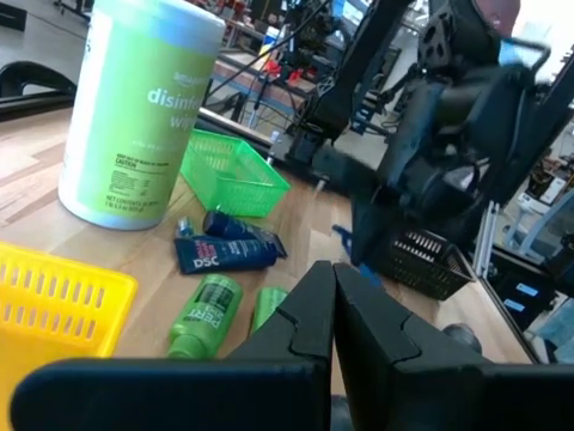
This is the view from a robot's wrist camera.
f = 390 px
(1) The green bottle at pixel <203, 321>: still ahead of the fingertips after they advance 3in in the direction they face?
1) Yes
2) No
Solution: 1) Yes
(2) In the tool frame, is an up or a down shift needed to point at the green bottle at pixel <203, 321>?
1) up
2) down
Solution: 2) down
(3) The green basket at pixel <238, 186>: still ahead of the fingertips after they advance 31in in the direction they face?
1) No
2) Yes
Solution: 1) No
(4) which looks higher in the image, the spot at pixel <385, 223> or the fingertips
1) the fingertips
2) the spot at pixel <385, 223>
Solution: 2) the spot at pixel <385, 223>
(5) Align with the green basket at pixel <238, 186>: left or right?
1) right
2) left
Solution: 2) left
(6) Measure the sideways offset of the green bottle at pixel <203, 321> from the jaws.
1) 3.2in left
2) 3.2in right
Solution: 1) 3.2in left
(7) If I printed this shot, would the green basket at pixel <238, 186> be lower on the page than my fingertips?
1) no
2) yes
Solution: 1) no
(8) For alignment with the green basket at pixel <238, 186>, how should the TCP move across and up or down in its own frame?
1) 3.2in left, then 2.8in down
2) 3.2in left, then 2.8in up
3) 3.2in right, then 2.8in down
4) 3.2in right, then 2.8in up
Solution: 1) 3.2in left, then 2.8in down
